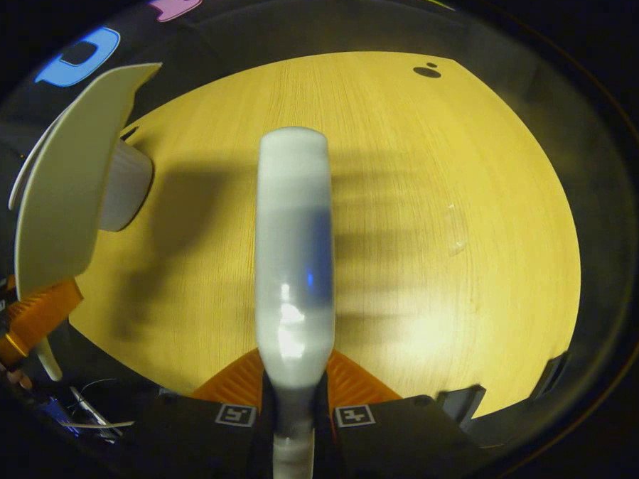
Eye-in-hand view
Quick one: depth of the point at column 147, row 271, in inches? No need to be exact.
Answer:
11
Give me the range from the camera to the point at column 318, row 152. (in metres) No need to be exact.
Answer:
0.11
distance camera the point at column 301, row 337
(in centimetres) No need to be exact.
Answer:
9
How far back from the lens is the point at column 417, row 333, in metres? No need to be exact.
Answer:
0.20
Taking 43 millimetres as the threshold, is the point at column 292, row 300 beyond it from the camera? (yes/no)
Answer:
yes
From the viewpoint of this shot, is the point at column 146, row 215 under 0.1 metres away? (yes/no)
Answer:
no
